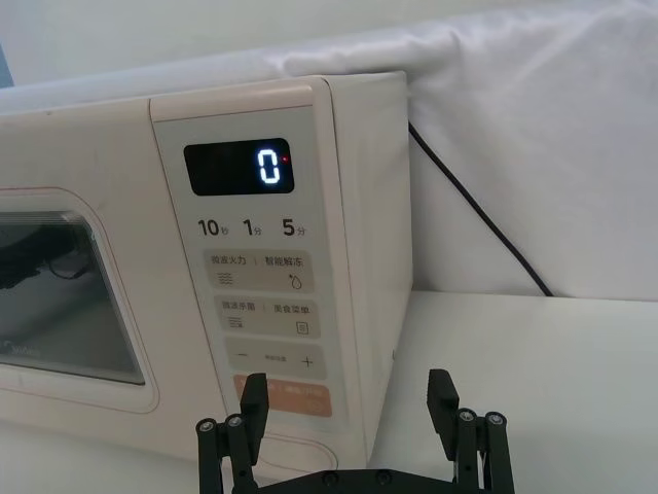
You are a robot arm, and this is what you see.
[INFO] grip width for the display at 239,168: 1.0 inches.
